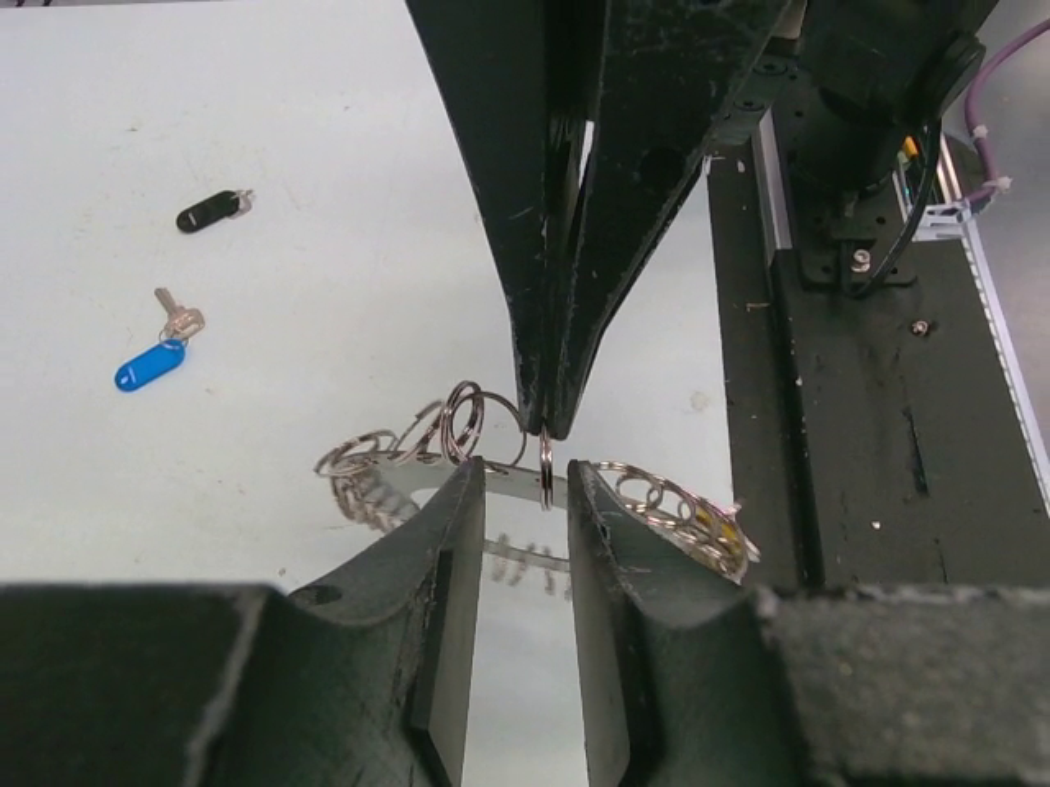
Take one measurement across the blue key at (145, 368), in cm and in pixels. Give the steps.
Physical span ~ 4.9 cm
Edge pixels: (117, 385), (184, 345)
Apparent span = sqrt((184 - 117)**2 + (385 - 345)**2) = 78 px
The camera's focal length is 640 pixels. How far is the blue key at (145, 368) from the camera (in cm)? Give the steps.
Depth = focal length * physical span / apparent span = 640 * 4.9 / 78 = 40.2 cm
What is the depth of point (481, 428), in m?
0.374
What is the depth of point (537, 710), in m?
0.307
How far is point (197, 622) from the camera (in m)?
0.034
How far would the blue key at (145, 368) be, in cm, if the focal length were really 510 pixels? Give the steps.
Depth = focal length * physical span / apparent span = 510 * 4.9 / 78 = 32.0 cm
